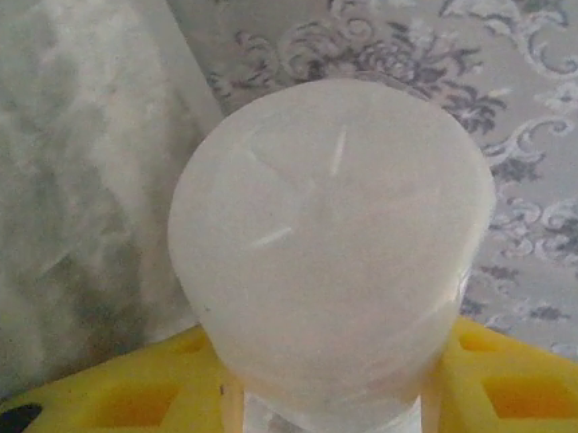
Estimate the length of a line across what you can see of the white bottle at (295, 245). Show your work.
Real size ≈ 4.8 cm
Edge pixels: (172, 207), (461, 298)
Size in the image = sqrt((461 - 172)^2 + (298 - 207)^2) = 303 px
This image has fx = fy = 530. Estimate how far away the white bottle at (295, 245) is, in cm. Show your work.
Distance from the camera = focal length * real size / size in the image = 530 * 4.8 / 303 = 8.4 cm
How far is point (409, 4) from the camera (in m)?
0.105
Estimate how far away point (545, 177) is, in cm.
13.6
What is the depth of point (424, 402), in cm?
7.9
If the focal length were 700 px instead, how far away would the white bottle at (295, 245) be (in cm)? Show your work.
Distance from the camera = focal length * real size / size in the image = 700 * 4.8 / 303 = 11.1 cm
